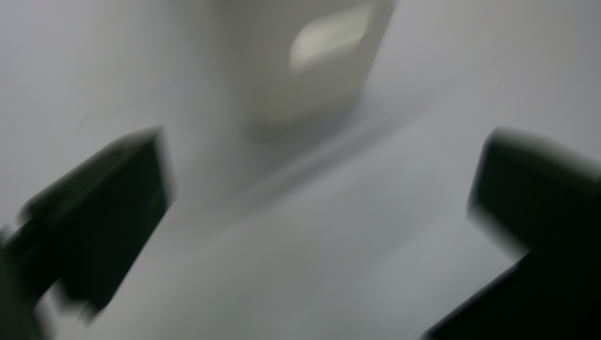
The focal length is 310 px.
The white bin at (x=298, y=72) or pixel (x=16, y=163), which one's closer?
the white bin at (x=298, y=72)
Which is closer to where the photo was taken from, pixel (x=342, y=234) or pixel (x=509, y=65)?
pixel (x=342, y=234)
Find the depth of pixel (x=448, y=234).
16.5 cm
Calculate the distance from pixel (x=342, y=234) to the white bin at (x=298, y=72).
8.6 cm
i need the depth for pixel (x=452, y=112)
20.2 cm
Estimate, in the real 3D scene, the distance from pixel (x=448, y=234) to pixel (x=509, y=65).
14.4 cm
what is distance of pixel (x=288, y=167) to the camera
18.2 cm
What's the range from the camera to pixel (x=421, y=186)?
17.8 cm
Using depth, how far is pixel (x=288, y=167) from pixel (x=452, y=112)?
11.5 cm
